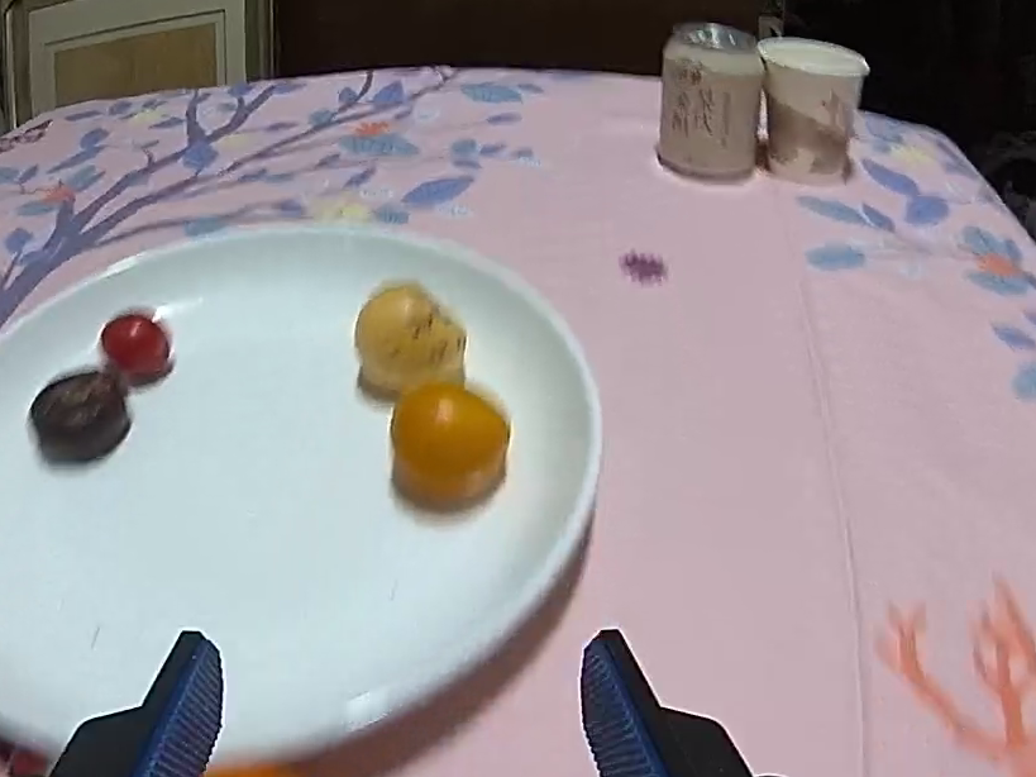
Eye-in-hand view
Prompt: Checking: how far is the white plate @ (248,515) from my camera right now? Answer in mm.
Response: Approx. 268 mm

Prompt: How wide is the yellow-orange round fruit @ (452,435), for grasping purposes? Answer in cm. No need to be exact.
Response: Approx. 4 cm

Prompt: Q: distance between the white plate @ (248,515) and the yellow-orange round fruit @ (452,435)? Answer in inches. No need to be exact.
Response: Approx. 3 in

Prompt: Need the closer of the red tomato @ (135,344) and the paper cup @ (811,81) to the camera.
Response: The red tomato

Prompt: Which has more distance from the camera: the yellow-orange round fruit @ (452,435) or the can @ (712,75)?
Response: The can

